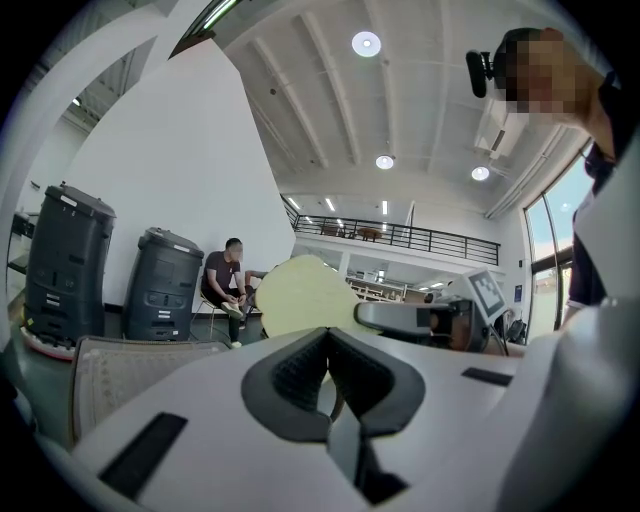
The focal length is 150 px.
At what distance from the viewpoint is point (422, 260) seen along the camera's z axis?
4293mm

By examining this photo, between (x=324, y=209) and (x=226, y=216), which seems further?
(x=324, y=209)

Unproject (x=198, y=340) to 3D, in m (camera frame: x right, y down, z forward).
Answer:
(-1.444, 0.995, 1.330)

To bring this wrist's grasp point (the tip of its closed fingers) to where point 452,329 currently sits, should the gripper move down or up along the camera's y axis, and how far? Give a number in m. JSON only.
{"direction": "down", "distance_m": 0.031}

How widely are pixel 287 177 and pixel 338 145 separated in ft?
10.366

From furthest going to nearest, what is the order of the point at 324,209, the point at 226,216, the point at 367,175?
the point at 324,209, the point at 367,175, the point at 226,216

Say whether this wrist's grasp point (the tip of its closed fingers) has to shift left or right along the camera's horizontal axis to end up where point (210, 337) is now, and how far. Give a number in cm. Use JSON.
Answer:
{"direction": "left", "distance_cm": 142.5}

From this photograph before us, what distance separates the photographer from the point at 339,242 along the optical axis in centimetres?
541.0

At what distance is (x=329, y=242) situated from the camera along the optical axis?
18.335 feet

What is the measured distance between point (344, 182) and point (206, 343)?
7.043m

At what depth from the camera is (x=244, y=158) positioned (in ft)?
6.741

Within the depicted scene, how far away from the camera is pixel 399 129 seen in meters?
3.961

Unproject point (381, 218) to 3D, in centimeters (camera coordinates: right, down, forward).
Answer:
(313.0, -195.9, 758.5)

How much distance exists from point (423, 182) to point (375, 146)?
2453mm

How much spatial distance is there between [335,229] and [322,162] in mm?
3243

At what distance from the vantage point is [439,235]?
464.5cm

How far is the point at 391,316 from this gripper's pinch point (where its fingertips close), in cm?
6.9

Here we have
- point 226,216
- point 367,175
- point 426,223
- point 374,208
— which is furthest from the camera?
point 374,208

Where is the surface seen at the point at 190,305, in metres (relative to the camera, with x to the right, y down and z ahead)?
(-1.218, 0.464, 1.097)

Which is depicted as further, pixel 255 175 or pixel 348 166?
pixel 348 166

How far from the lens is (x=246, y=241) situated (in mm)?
2463

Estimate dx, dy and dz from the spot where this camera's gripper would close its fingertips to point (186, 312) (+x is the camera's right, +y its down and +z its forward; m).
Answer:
(-1.241, 0.467, 0.940)

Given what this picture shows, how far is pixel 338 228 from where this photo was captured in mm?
6125

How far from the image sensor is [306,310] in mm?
162

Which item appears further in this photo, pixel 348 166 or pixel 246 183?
pixel 348 166

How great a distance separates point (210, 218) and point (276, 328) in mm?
2315

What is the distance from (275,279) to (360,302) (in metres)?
0.103
